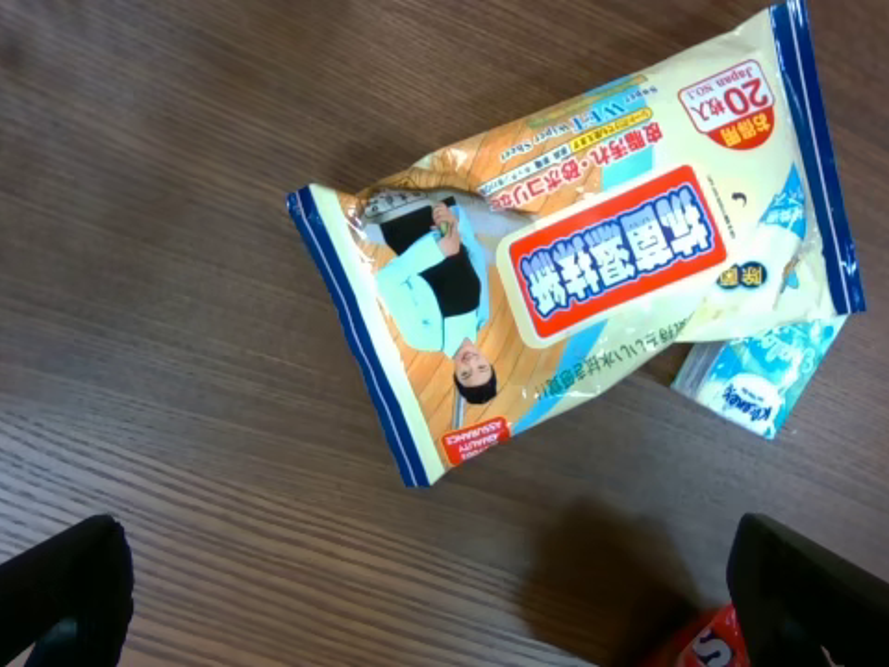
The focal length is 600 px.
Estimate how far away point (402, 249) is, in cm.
22.7
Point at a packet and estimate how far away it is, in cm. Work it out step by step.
Position in the image: (621, 228)
Edge pixels: (350, 342), (832, 156)
Apparent size = √((832 - 350)² + (342 - 156)²) = 517 px
True size ≈ 21.7 cm
Depth = focal length × true size / apparent size = 600 × 21.7 / 517 = 25.2 cm
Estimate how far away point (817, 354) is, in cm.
28.3
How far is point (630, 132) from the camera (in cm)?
23.6
